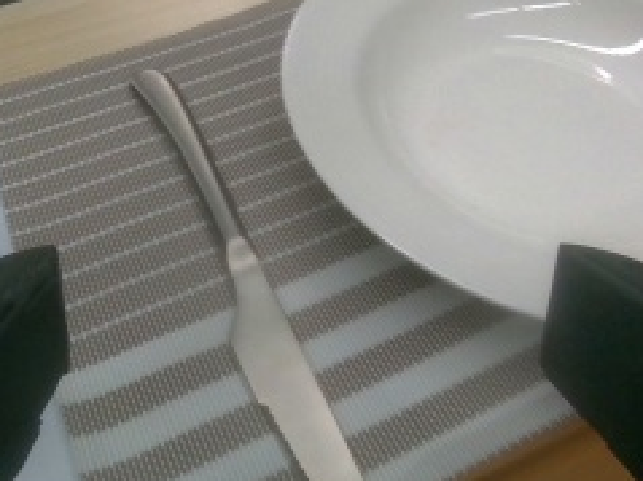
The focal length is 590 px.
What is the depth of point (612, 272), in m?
0.082
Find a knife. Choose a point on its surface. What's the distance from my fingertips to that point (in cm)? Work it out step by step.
Where the fingertips would meet: pixel (297, 275), depth ≈ 11.4 cm
Knife: pixel (256, 318), depth ≈ 20.0 cm
Forward = object depth − fingertip depth = 20.0 − 11.4 = 8.6 cm
Right of the fingertips ≈ -0.7 cm
Down from the fingertips ≈ 2.0 cm
Total distance = √(forward² + right² + down²) = √(8.6² + (-0.7)² + 2.0²) = 8.9 cm
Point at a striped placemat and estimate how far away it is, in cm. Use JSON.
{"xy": [122, 237], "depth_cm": 22.1}
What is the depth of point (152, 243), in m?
0.219
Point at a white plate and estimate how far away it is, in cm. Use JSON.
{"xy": [539, 103], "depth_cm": 24.5}
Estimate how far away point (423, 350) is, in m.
0.193
